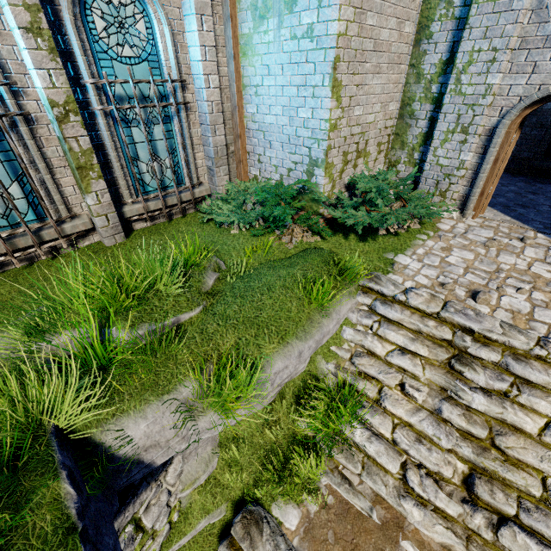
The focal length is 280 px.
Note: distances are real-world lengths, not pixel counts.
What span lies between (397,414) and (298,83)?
6576 millimetres

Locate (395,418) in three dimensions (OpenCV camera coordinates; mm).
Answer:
(1970, 2352, 4520)

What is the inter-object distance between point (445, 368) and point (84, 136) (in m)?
7.52

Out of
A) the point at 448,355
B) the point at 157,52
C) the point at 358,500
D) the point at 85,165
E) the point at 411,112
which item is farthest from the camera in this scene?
the point at 411,112

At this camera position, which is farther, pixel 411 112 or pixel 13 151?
pixel 411 112

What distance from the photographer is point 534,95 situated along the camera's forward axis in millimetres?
5352

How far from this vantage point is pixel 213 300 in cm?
475

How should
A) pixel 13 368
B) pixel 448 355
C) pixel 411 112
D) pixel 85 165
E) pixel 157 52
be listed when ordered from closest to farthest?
1. pixel 13 368
2. pixel 448 355
3. pixel 85 165
4. pixel 157 52
5. pixel 411 112

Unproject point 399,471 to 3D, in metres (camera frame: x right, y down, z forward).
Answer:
(1.88, 2.96, 4.16)

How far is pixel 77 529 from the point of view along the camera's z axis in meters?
2.22

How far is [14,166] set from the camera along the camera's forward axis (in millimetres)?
4891

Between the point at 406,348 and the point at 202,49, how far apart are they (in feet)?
23.6

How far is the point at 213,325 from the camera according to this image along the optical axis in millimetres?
4184

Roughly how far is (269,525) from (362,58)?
27.5 ft

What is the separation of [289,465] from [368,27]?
8.10 m

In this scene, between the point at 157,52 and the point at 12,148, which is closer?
the point at 12,148

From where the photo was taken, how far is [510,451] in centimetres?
378

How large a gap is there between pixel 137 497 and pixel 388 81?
9208mm

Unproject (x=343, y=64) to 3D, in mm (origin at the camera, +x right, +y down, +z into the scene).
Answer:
(1288, -4028, 5250)

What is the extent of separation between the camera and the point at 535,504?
11.8 feet

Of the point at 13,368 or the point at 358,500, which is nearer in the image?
the point at 13,368

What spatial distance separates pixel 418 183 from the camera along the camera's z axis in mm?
7523

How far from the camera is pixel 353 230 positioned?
22.7ft
